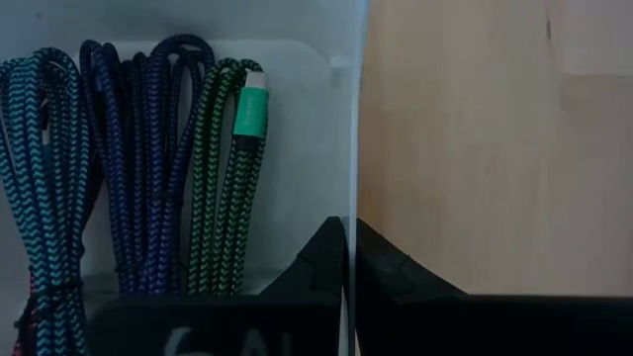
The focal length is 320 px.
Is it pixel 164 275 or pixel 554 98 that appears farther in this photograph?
pixel 554 98

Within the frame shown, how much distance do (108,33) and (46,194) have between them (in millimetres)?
72

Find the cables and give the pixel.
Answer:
[148, 169]

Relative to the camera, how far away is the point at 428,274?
68mm

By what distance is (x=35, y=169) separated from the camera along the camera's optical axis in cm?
10.3

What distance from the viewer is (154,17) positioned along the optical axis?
13.0 cm

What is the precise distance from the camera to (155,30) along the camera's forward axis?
0.432 feet

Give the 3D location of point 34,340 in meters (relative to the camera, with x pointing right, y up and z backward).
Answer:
(-0.090, -0.050, -0.100)

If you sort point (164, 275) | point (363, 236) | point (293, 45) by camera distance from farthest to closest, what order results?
point (293, 45) > point (164, 275) > point (363, 236)

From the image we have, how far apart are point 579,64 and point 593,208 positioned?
0.199 ft

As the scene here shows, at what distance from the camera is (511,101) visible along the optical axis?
134 mm

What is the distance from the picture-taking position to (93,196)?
0.116 meters

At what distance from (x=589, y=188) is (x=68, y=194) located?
201 millimetres

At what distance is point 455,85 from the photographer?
0.135m

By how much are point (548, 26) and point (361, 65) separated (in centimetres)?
8.1

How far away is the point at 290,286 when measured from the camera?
0.062 metres

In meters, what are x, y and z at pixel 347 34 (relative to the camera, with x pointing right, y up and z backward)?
(0.012, 0.061, -0.133)

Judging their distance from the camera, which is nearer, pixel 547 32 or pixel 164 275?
pixel 164 275
